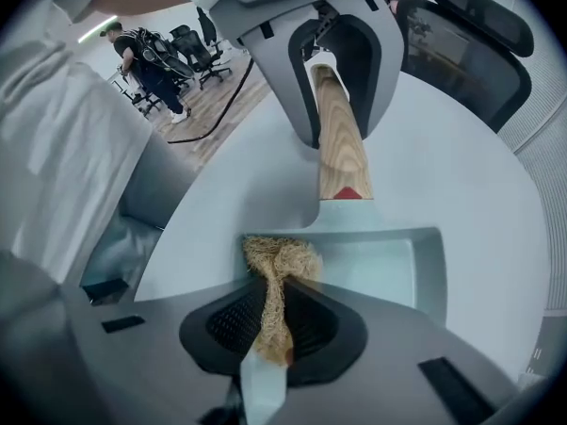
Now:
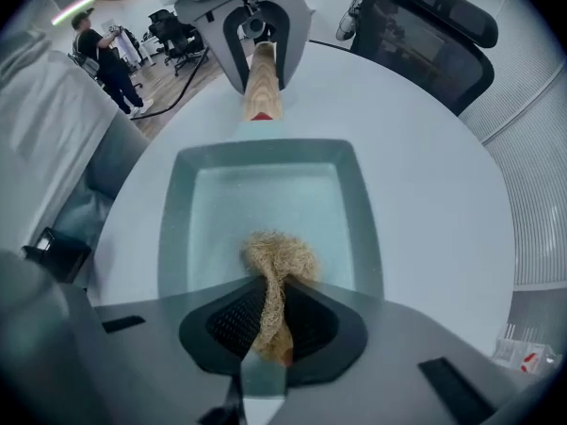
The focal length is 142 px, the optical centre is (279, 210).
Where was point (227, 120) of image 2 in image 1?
[284, 164]
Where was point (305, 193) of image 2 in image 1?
[378, 265]
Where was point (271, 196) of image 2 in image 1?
[345, 270]
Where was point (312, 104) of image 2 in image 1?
[375, 145]
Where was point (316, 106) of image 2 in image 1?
[380, 149]
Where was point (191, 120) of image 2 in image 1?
[239, 159]
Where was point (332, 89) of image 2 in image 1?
[390, 122]
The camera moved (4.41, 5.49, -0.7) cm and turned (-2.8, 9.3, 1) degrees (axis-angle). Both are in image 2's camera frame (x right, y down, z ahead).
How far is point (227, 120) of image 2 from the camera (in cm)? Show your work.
Match in image 1: (284, 164)
Lens distortion: too large to triangulate
Depth by eye ≈ 15.3 cm
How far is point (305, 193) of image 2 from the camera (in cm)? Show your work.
Match in image 1: (378, 265)
Lens distortion: too large to triangulate
Depth by eye ≈ 12.3 cm
